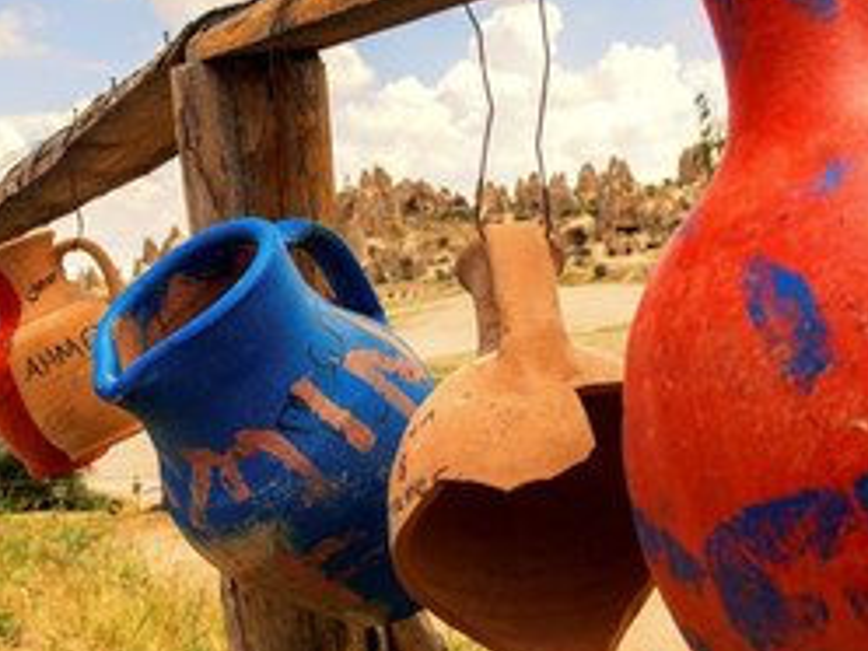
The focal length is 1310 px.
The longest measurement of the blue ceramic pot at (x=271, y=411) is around 8 inches.
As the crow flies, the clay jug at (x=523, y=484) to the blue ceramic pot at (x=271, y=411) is 5 inches.
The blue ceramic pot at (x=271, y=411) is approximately 5 inches in width.
